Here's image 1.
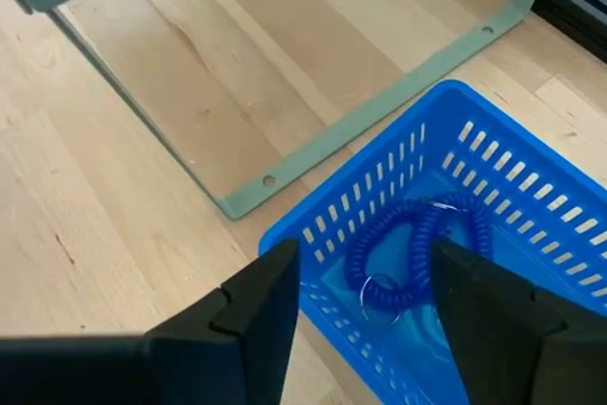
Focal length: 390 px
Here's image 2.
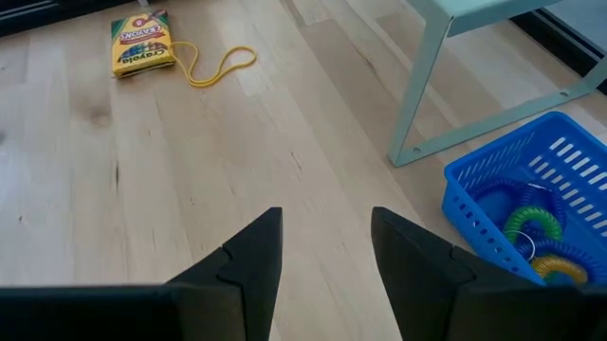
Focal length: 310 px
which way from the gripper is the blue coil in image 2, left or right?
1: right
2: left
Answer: 1
